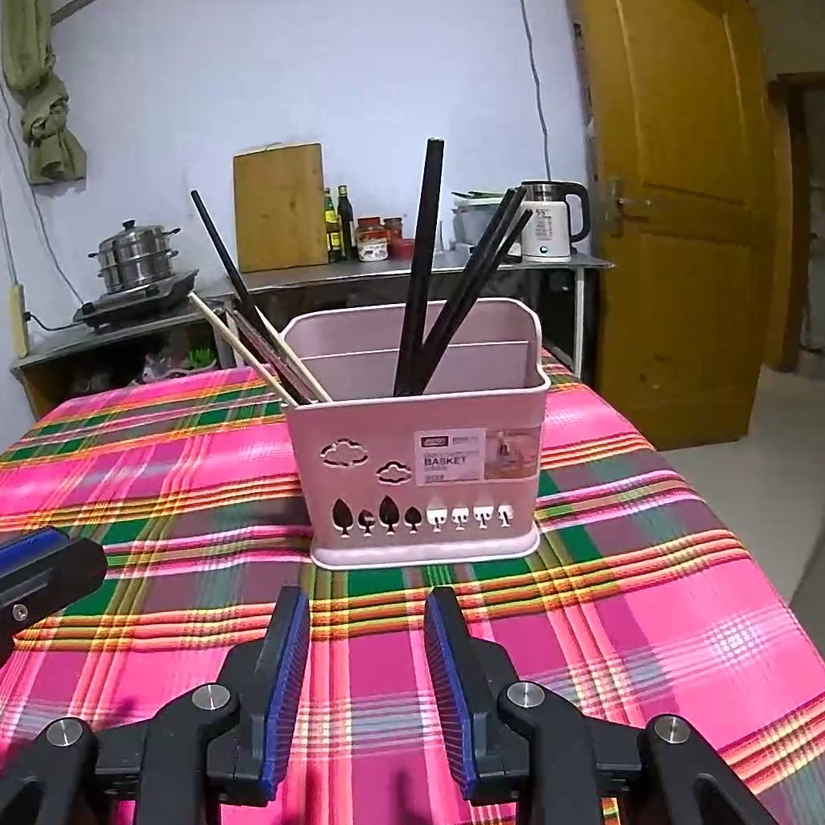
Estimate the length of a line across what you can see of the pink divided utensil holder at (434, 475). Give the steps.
Physical size ≈ 13.8 cm
Edge pixels: (292, 442), (542, 426)
Size in pixels = √((542 - 292)² + (442 - 426)²) = 251 px
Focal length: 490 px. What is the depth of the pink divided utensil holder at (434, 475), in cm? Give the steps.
Distance from the camera = focal length × physical size / size in pixels = 490 × 13.8 / 251 = 26.9 cm
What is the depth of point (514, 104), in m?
1.323
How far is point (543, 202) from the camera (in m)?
1.137
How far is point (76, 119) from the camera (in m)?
1.236
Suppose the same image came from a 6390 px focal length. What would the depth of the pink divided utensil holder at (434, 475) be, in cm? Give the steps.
Distance from the camera = focal length × physical size / size in pixels = 6390 × 13.8 / 251 = 351.3 cm
